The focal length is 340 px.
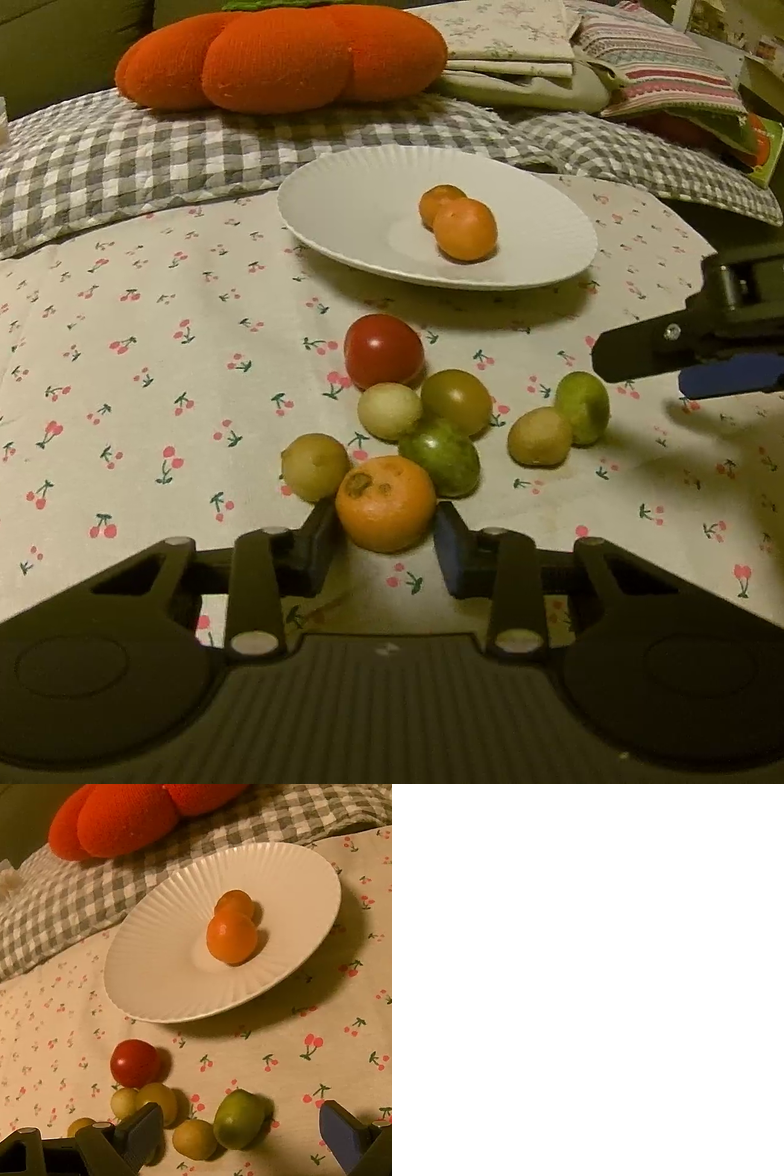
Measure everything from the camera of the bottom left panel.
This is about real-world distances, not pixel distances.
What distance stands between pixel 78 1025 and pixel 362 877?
312mm

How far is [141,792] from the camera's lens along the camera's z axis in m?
0.348

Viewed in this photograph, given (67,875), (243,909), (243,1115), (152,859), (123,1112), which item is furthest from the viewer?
(67,875)

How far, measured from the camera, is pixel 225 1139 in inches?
7.02

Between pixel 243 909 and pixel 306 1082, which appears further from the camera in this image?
pixel 243 909

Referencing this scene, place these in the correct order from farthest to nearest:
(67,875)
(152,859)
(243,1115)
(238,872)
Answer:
(67,875)
(152,859)
(238,872)
(243,1115)

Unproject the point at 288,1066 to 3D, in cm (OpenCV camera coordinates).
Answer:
(5.7, 5.4, 20.5)

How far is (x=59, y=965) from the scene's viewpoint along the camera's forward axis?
456 millimetres

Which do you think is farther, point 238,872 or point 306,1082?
point 238,872

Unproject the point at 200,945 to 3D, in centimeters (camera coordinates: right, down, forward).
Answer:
(0.4, -3.3, 32.1)

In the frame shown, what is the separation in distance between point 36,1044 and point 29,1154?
0.334 metres

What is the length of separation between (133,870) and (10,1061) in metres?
0.281

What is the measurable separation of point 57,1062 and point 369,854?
0.371 meters

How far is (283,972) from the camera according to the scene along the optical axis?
0.677 feet

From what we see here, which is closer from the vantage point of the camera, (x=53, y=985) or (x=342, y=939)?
(x=342, y=939)

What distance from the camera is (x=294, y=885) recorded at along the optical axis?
28.0 centimetres

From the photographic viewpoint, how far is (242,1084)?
213 millimetres

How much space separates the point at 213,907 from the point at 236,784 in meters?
0.159

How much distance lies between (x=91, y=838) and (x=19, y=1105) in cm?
31.2

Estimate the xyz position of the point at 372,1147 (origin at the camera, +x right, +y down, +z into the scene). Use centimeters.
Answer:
(4.3, 4.1, 7.0)

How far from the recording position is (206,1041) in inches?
9.80

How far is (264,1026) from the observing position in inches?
9.14

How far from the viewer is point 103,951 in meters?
0.407
